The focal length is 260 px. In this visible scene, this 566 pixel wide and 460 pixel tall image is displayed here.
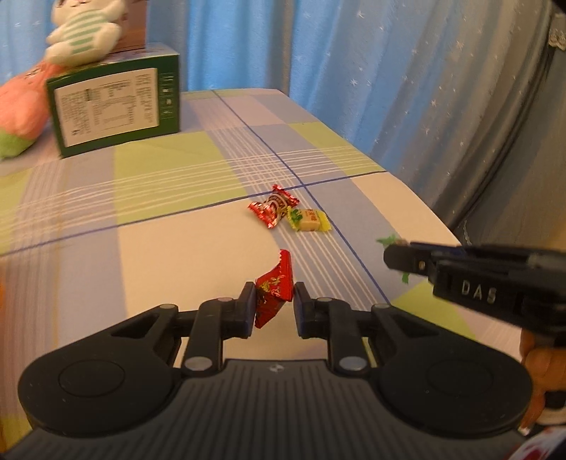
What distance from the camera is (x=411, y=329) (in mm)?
77

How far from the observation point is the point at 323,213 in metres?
0.289

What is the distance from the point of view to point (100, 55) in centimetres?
25.4

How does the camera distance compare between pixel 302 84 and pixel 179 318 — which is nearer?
pixel 179 318

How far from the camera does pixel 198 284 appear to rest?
21.0cm

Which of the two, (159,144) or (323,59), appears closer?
(159,144)

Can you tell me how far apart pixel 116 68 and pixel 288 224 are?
310 millimetres

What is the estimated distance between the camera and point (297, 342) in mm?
188

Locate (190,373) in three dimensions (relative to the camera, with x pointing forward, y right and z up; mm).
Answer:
(56, -22, -37)

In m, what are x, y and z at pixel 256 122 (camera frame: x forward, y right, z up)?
(0.442, -0.034, 0.178)

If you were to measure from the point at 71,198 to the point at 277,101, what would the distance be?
1.516 ft

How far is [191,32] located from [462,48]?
86.4 centimetres

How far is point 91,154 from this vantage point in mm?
309

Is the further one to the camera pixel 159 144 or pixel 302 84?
pixel 302 84

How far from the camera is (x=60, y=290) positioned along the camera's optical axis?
17.0 cm

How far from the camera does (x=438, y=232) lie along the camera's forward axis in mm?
308

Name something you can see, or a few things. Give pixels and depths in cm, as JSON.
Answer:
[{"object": "table", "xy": [176, 255], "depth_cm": 22.5}]

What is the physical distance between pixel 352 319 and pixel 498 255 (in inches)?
5.82
